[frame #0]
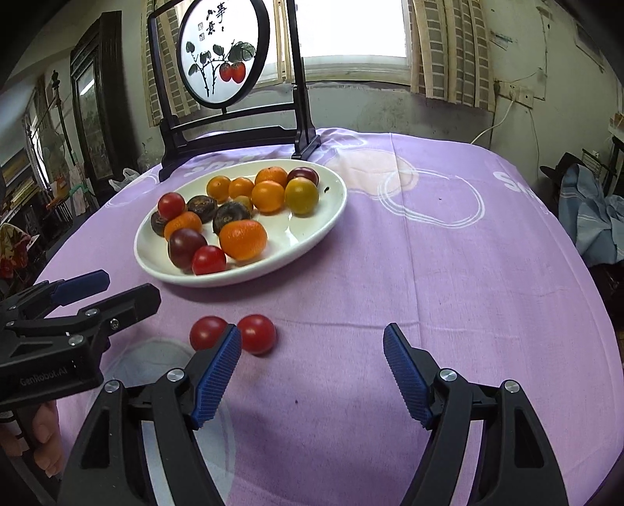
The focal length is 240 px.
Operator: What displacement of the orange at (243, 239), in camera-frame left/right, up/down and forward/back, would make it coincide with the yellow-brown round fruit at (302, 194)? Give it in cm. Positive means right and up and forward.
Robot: +4.6, +5.5, +5.5
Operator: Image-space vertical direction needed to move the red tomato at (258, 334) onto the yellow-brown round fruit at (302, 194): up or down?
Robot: up
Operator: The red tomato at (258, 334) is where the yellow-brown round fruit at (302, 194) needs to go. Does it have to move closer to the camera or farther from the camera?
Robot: closer
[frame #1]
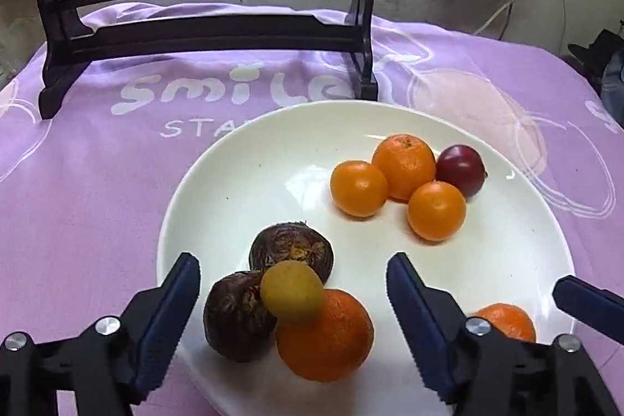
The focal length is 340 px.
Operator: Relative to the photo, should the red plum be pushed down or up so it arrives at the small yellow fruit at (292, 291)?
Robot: down
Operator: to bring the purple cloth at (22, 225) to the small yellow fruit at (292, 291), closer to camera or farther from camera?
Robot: closer
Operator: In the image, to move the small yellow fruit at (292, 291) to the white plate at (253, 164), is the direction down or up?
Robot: up
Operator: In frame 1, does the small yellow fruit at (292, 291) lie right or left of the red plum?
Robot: left
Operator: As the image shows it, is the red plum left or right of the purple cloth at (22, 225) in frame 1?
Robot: right
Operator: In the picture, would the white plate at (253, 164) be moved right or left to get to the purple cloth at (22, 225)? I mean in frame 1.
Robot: left
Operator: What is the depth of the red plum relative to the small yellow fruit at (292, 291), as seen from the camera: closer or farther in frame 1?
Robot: farther
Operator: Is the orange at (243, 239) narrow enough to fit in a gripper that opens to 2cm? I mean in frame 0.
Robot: no
